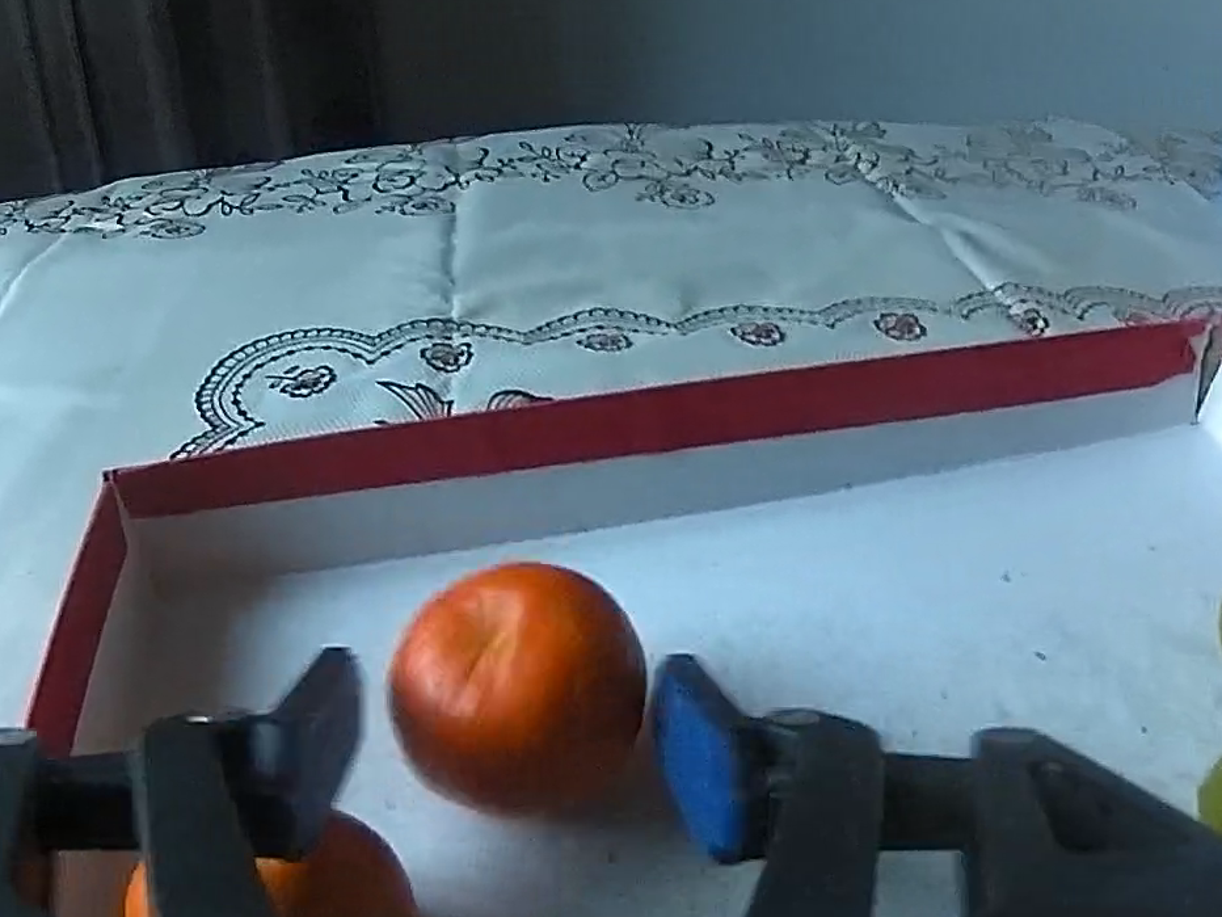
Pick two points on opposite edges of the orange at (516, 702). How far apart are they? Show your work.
True size: about 4.2 cm
Endpoints: (516, 563), (516, 812)
Size in the image = 812 - 563 = 249 px
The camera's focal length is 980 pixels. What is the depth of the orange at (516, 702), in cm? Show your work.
Depth = focal length * true size / size in the image = 980 * 4.2 / 249 = 16.5 cm
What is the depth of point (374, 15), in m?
1.17
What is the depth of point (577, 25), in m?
1.10
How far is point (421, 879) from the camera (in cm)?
16.0
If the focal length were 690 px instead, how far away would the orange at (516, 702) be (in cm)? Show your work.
Depth = focal length * true size / size in the image = 690 * 4.2 / 249 = 11.6 cm
